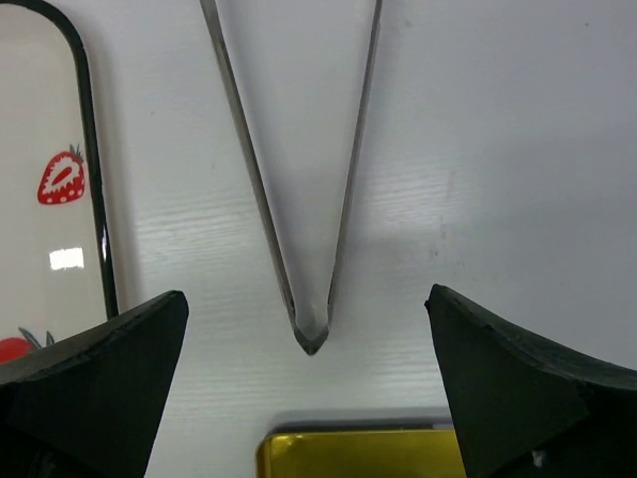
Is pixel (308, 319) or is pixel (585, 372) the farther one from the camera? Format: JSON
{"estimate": "pixel (308, 319)"}
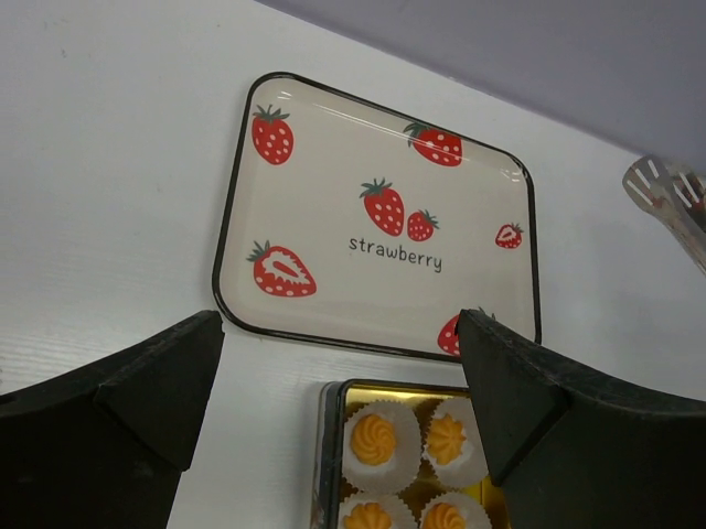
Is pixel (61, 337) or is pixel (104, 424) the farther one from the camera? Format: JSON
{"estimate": "pixel (61, 337)"}
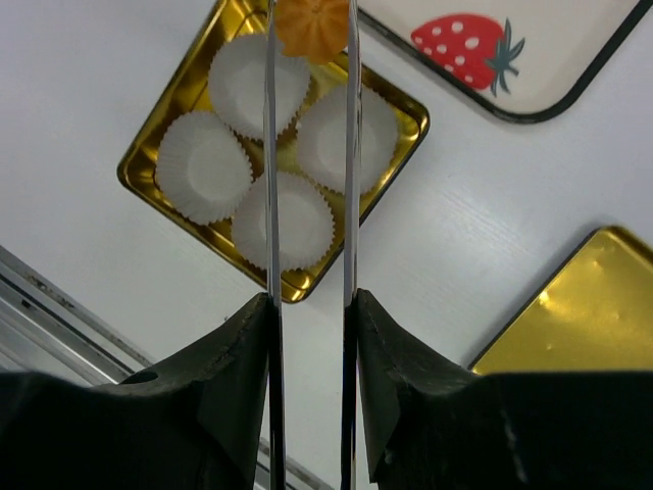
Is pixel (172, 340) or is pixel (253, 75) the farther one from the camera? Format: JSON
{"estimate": "pixel (172, 340)"}
